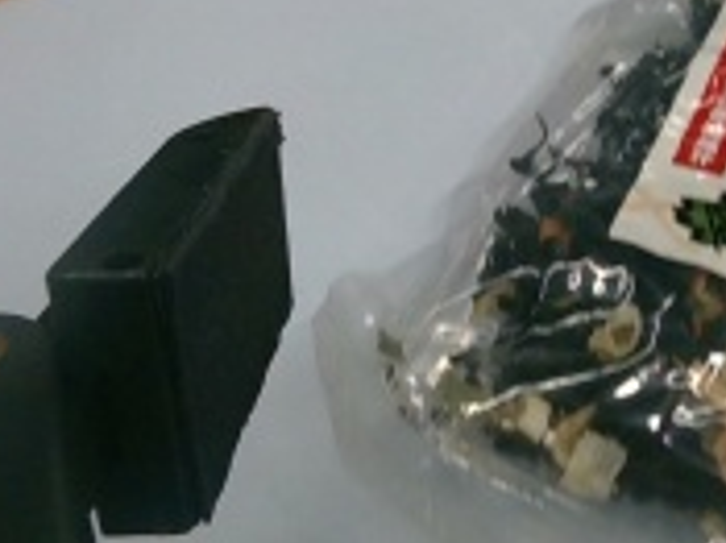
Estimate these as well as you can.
Q: Which of these is closer to the viewer: pixel 562,105 or pixel 657,445?
A: Pixel 657,445
Q: Pixel 172,172 vs pixel 699,516, which is nearer the lens?
A: Pixel 172,172
Q: Need to know the nearer one: pixel 620,540 or pixel 255,300.
A: Pixel 255,300
Q: From this vantage point, how far off is pixel 143,155? A rough figure will do.
A: Approximately 25 centimetres
